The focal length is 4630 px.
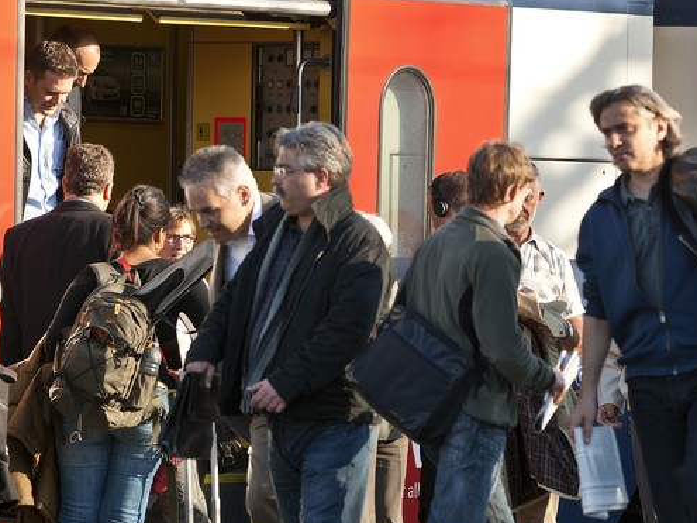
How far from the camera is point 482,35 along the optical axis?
61.5 feet

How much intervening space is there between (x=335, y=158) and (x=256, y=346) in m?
0.60

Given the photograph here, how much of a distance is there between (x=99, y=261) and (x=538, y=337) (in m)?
1.69

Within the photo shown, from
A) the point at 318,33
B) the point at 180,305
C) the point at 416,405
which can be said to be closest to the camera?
the point at 416,405

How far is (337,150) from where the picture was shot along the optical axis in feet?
45.2

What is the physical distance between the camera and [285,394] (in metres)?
13.2

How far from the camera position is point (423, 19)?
729 inches

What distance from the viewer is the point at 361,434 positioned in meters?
13.7

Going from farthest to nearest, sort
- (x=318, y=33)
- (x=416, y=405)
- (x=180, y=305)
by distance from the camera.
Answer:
(x=318, y=33) → (x=180, y=305) → (x=416, y=405)

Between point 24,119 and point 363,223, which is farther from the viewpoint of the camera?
point 24,119

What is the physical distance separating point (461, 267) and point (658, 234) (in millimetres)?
587

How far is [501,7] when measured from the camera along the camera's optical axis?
1880 centimetres

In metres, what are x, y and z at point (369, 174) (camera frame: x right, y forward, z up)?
(0.08, 18.27, 0.34)

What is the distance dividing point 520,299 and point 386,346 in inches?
102

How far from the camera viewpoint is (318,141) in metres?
13.7

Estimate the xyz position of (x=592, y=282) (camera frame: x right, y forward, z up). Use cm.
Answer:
(73, 1392, -6)

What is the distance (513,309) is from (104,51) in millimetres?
8984

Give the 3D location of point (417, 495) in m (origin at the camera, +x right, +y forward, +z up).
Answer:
(0.28, 18.61, -0.94)

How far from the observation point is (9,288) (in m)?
16.9

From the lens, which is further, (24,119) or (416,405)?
(24,119)

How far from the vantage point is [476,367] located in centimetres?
1338

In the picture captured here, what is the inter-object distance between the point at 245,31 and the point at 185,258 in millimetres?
5344

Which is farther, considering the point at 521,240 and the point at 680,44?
the point at 680,44
